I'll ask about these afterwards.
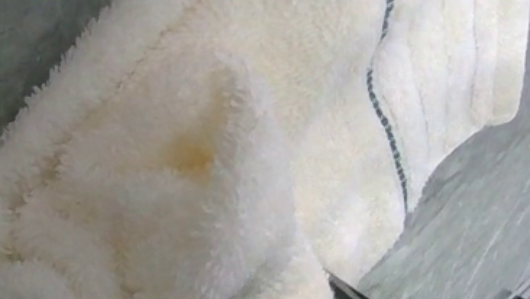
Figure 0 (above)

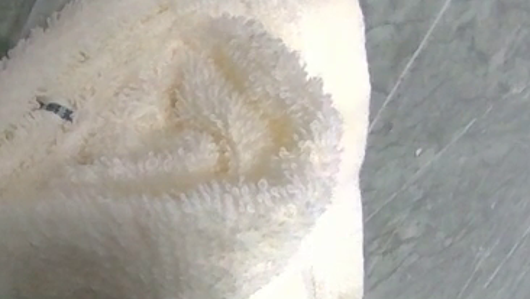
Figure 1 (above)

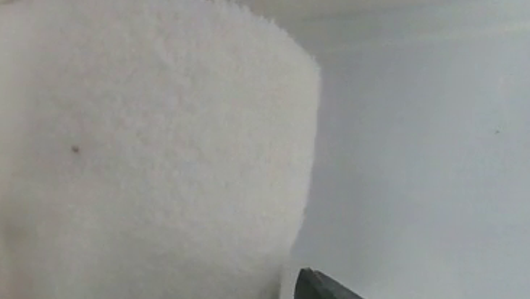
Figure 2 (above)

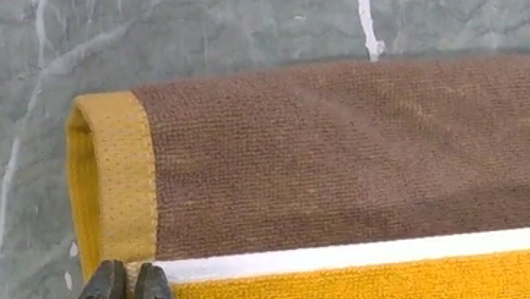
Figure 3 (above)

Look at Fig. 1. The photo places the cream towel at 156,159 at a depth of 10.7 centimeters.
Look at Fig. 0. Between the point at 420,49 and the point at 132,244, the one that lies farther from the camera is the point at 420,49.
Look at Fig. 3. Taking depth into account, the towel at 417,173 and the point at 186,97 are 8.1 centimeters apart.
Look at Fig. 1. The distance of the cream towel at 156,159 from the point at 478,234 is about 32.8 centimeters.
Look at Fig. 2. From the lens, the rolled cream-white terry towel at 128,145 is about 13.9 centimeters away.
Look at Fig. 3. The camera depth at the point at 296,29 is 21.4 centimeters.
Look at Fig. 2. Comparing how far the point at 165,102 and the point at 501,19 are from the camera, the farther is the point at 501,19.
